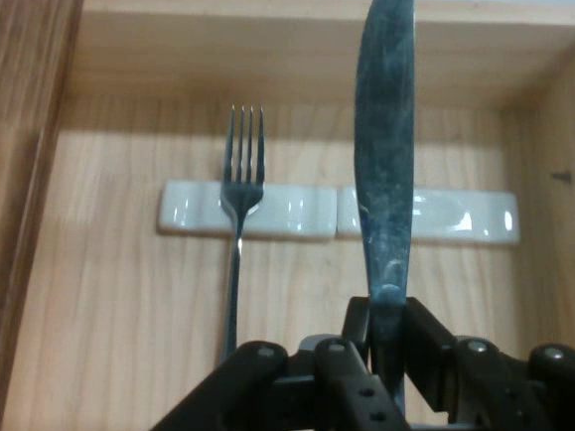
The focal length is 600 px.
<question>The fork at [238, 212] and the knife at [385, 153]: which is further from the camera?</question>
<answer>The fork sits farther back.</answer>
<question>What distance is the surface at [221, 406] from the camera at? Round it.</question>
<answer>Maybe 0.11 m.</answer>
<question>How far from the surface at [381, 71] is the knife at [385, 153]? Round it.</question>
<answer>My estimate is 0.02 m.</answer>
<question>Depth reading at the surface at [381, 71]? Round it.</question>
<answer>The surface at [381, 71] sits about 0.17 m away.</answer>
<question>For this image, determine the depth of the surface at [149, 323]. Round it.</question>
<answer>The camera is 0.37 m from the surface at [149, 323].</answer>
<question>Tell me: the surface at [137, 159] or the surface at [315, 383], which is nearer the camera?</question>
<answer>I'd say the surface at [315, 383].</answer>
